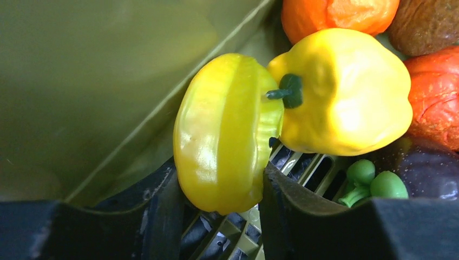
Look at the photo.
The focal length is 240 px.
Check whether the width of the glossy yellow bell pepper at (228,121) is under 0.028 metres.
no
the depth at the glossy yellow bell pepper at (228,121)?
0.108 metres
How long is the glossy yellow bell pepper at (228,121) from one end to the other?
0.082 metres
